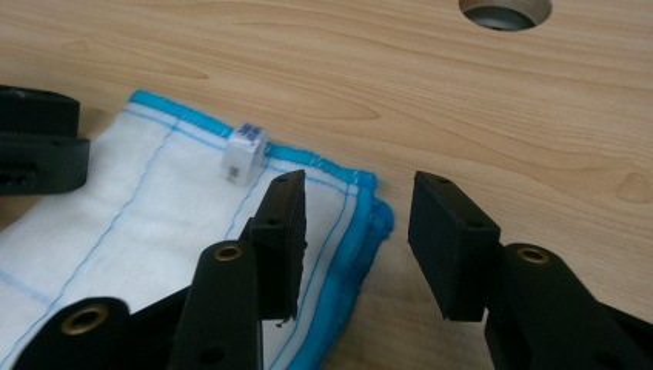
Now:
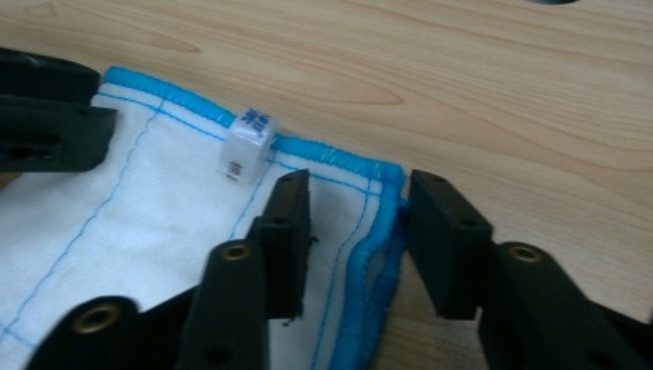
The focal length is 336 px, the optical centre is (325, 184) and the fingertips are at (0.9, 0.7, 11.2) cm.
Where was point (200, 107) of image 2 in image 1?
[208, 124]
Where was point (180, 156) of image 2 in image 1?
[190, 164]
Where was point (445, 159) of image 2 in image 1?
[413, 164]
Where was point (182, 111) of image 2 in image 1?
[193, 128]
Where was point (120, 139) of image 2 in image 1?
[142, 153]
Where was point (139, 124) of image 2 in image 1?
[158, 139]
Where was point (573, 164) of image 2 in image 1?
[521, 165]
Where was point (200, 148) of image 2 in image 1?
[207, 157]
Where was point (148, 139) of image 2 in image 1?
[165, 151]
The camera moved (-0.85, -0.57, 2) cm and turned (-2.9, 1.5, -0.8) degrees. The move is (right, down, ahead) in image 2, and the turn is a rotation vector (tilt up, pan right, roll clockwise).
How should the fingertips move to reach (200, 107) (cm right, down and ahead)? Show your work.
Match in image 1: (208, 124)
Lens distortion: small
Corrected for the turn = (208, 124) rotated by (2.9, -1.5, 0.8) degrees = (198, 104)
Disparity in y = 104 - 107 = -3 px, too small to triangulate
Depth ≈ 10.7 cm
Right of the camera = (x - centre x) × depth / focal length = (200 - 325) × 10.7 / 336 = -4.0 cm
Down from the camera = (y - centre y) × depth / focal length = (107 - 184) × 10.7 / 336 = -2.5 cm
From the fingertips = (right, down, depth) - fingertips = (-4.0, -2.5, 10.7) - (0.9, 0.7, 11.2) = (-4.9, -3.2, -0.5) cm
Between the fingers? no
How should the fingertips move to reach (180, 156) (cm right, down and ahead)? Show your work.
Match in image 1: (190, 164)
Lens distortion: small
Corrected for the turn = (190, 164) rotated by (2.9, -1.5, 0.8) degrees = (179, 145)
Disparity in y = 145 - 156 = -11 px
Pixels from centre = 145 - 184 = -39 px
Depth = (focal length × move down - pixels from centre × move ahead) / disparity = (336 × (-0.57) - (-39) × 2) / (-11) = (-191.52 - (-78)) / (-11) = -113.52 / (-11) = 10.3 cm
Right of the camera = (x - centre x) × depth / focal length = (180 - 325) × 10.3 / 336 = -4.4 cm
Down from the camera = (y - centre y) × depth / focal length = (156 - 184) × 10.3 / 336 = -0.9 cm
From the fingertips = (right, down, depth) - fingertips = (-4.4, -0.9, 10.3) - (0.9, 0.7, 11.2) = (-5.3, -1.6, -0.9) cm
Between the fingers? no
